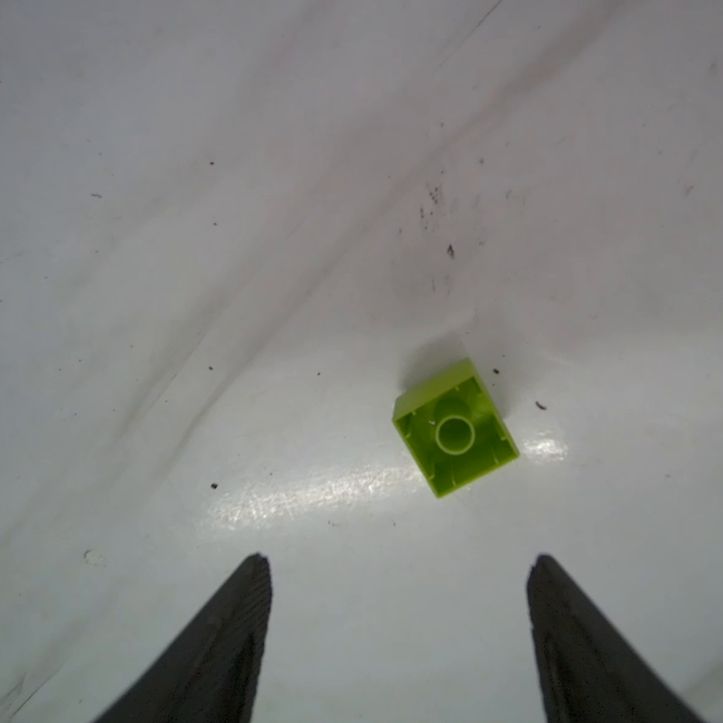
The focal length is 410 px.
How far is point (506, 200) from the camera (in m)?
0.142
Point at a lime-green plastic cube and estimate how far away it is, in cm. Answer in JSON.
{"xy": [449, 424], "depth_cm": 14.4}
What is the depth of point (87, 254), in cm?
15.4
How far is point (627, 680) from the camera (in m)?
0.061
